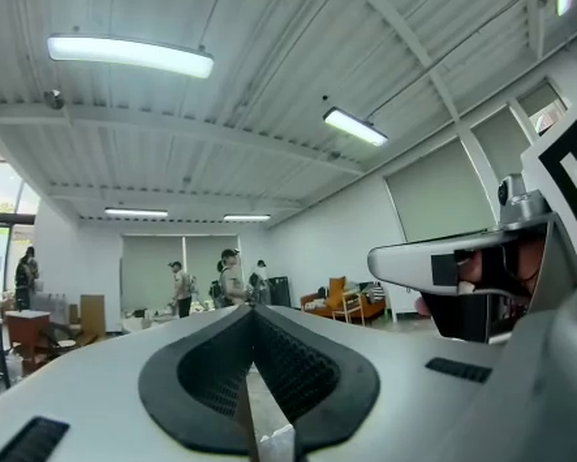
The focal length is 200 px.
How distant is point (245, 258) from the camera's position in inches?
241.05

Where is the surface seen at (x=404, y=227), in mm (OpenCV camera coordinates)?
(2291, -37, 3726)

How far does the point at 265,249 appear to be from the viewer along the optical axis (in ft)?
21.620

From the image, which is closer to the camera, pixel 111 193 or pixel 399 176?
pixel 111 193

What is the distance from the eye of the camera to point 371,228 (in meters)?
4.154

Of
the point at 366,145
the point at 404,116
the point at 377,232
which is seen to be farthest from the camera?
the point at 377,232

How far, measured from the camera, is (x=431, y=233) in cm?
336.0

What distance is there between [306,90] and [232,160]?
5.155 ft

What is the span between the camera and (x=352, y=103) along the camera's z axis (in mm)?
2128

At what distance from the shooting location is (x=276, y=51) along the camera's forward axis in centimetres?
130.2

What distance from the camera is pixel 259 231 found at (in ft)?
21.688

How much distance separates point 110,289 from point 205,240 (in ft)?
9.655

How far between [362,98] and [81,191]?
461.8cm

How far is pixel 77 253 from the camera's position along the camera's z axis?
10.322 feet

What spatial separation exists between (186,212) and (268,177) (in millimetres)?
2465

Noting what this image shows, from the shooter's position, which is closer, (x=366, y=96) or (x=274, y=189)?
(x=366, y=96)

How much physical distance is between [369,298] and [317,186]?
2.677 metres

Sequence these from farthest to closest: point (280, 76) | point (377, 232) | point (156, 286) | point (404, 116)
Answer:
point (156, 286)
point (377, 232)
point (404, 116)
point (280, 76)

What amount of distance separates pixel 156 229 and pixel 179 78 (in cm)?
447.1

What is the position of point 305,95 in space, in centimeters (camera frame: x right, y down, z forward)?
(23.5, -148.5, 189.1)

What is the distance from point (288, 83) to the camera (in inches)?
66.56

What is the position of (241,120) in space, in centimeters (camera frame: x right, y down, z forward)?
(-52.1, -129.9, 202.9)

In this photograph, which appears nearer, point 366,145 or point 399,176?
point 366,145
